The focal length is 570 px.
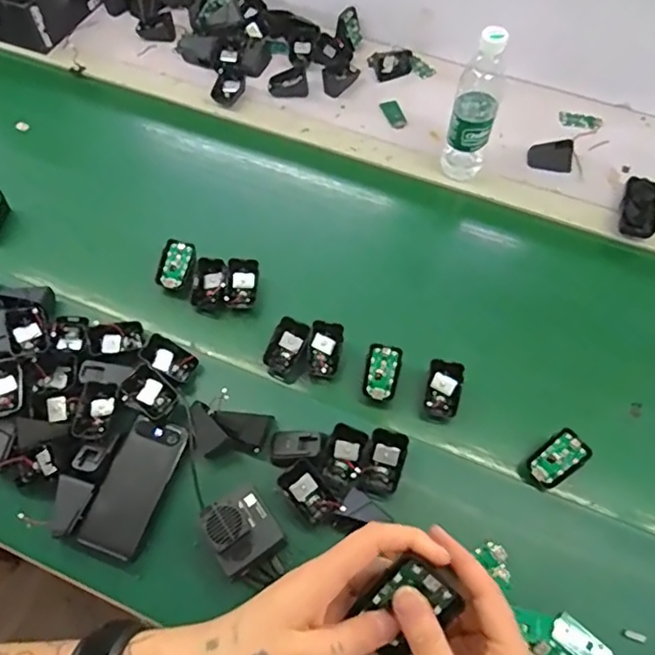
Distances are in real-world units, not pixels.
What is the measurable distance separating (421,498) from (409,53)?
77.1 centimetres

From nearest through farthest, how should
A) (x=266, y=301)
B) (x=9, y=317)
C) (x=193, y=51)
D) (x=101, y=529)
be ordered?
(x=101, y=529) → (x=9, y=317) → (x=266, y=301) → (x=193, y=51)

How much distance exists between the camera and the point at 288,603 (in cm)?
31.6

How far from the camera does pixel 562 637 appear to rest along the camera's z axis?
1.958 ft

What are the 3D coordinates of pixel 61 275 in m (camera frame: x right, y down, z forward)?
(-0.386, -0.075, 0.831)

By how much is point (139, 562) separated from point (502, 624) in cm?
45.9

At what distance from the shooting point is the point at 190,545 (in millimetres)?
647

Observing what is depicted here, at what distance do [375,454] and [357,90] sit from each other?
0.66 metres

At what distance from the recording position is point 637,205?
0.86 meters

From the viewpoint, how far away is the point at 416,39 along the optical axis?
103.0 cm

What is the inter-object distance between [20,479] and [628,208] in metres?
0.91

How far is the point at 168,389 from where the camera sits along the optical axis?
2.300 feet

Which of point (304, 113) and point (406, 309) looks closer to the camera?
point (406, 309)

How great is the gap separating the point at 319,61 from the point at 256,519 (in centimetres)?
80.6

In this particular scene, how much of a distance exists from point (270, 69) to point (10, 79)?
0.49m

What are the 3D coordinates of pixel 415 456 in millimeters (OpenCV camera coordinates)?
(107, 157, 699)

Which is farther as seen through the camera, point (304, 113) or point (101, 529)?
point (304, 113)

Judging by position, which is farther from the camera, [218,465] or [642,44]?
[642,44]

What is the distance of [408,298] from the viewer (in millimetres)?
867

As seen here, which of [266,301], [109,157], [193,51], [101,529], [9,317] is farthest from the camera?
[193,51]

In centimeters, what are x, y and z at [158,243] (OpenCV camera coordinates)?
(-24.8, -12.4, 84.0)

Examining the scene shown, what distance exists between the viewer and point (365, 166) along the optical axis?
3.055ft

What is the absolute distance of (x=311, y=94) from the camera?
994 mm
